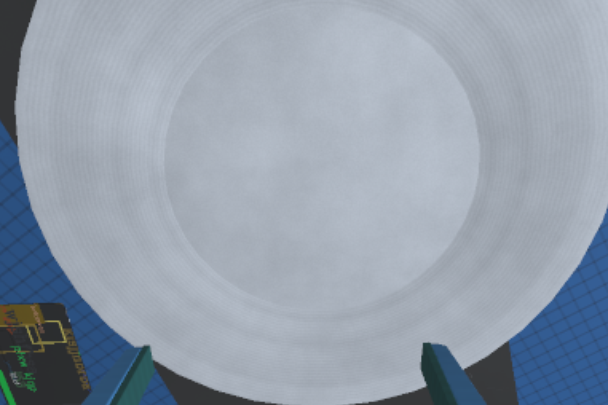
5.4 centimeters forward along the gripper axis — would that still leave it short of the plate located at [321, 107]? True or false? true
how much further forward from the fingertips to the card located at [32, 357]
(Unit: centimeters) About 10 centimeters, forward only.
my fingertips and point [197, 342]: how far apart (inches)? It's 5 inches.
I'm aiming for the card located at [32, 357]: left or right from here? Confirmed: left.
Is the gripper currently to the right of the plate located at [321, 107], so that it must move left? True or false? false
